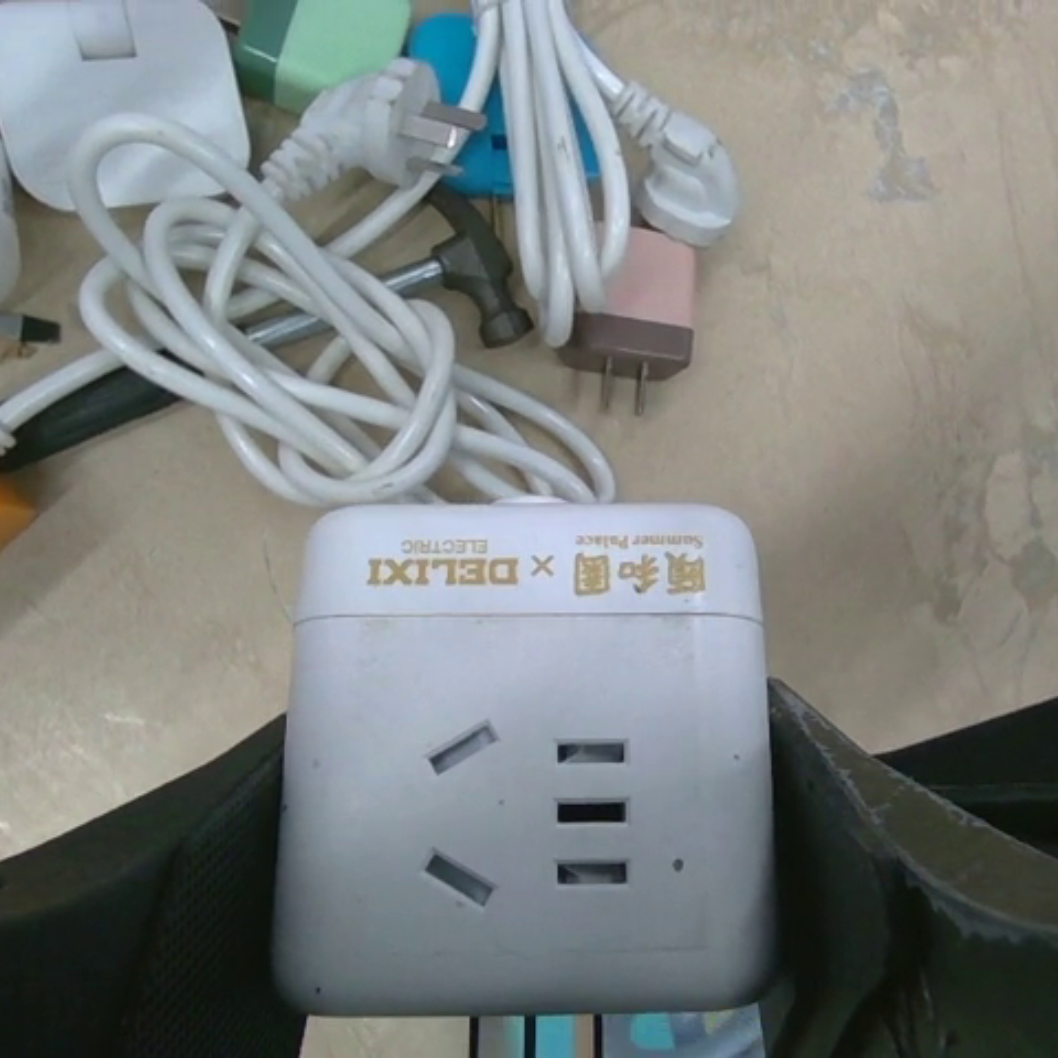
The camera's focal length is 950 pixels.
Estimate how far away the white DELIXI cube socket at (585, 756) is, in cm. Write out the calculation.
Real size ≈ 5.4 cm
Endpoints: (286, 761), (769, 753)
Size in the image = √((769 - 286)² + (761 - 753)²) = 483 px
Depth = focal length × real size / size in the image = 950 × 5.4 / 483 = 10.6 cm
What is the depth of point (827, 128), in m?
0.365
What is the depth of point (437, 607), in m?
0.108
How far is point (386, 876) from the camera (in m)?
0.101
